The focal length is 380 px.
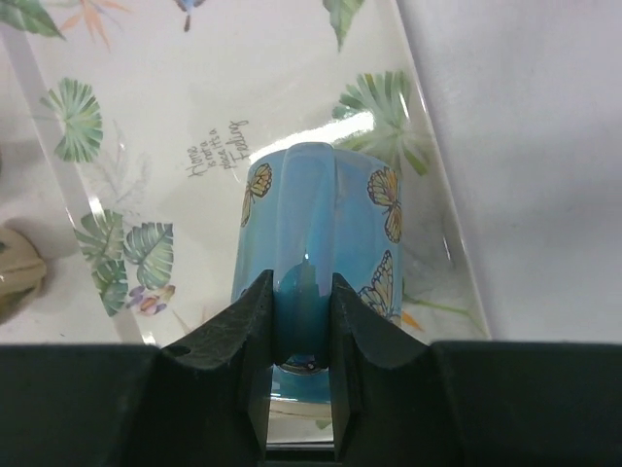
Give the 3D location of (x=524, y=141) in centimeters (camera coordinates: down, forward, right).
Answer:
(-5.2, 21.8, 12.4)

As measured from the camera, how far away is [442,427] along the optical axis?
37mm

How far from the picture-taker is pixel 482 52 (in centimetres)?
21.5

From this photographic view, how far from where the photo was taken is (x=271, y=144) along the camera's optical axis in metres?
0.267

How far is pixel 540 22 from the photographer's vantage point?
203 mm

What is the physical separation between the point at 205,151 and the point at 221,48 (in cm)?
7.3

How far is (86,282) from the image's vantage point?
14.69 inches

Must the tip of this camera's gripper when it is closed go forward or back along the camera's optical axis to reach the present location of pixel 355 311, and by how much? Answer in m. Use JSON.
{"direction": "back", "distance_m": 0.049}

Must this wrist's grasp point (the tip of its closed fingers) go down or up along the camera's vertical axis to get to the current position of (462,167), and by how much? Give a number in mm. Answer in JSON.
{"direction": "up", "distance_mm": 58}

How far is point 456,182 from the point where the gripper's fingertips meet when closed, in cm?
13.6

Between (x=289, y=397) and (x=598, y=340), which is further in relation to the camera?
(x=598, y=340)

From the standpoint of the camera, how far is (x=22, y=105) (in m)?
0.349

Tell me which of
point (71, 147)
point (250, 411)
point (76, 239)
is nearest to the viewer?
point (250, 411)

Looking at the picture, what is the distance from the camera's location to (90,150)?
0.327 metres

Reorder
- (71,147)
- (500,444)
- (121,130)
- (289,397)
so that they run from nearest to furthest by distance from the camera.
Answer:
(500,444) → (289,397) → (121,130) → (71,147)

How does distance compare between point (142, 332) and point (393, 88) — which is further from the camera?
point (142, 332)

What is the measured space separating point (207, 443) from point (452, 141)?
0.713ft

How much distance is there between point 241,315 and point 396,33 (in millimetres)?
201

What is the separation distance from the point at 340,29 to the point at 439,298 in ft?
0.598

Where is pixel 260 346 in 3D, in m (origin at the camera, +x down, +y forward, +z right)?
(0.030, 0.099, -0.012)

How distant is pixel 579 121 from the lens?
207mm

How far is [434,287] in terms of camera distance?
25.2 centimetres

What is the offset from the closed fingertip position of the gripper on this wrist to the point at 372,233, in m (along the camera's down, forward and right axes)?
(-0.018, 0.015, 0.030)

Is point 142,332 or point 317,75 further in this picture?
point 142,332

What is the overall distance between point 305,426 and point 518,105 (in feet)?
0.922

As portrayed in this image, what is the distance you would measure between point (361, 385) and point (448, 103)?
0.204 meters

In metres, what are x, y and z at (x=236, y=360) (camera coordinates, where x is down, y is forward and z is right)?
(0.023, 0.067, -0.013)
